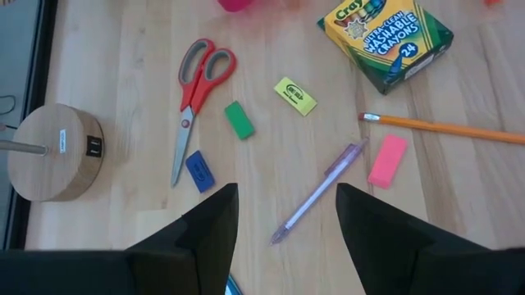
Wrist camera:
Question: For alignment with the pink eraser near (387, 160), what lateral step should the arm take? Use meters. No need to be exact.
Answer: 0.11 meters to the right.

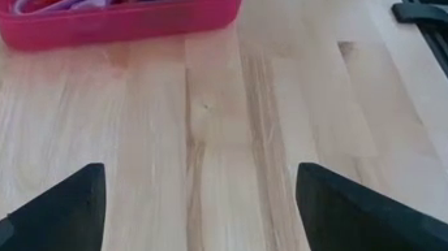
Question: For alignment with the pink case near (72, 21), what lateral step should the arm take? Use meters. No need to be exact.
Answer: 0.08 meters to the left.

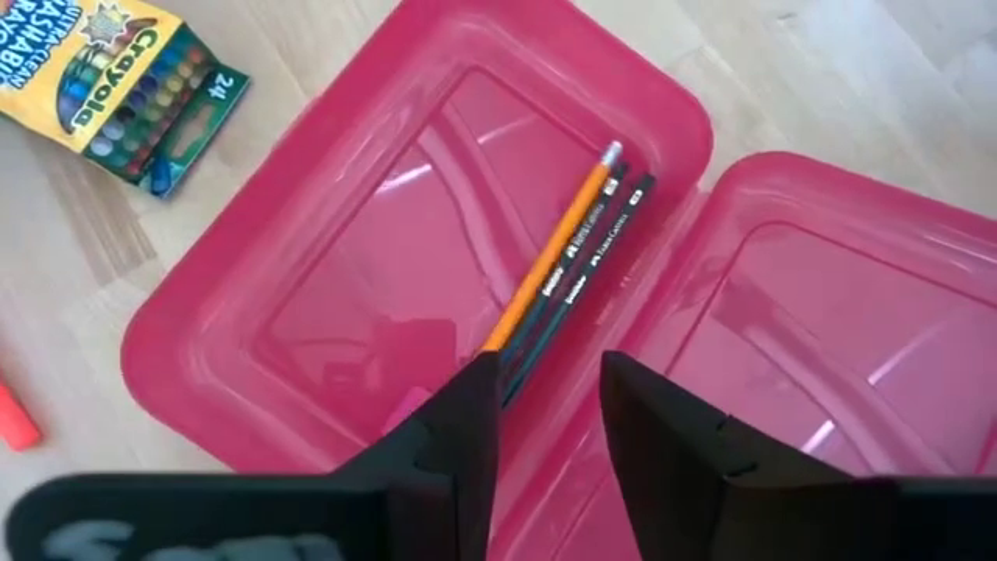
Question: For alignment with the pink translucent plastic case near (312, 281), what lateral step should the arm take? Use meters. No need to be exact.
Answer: 0.09 meters to the left.

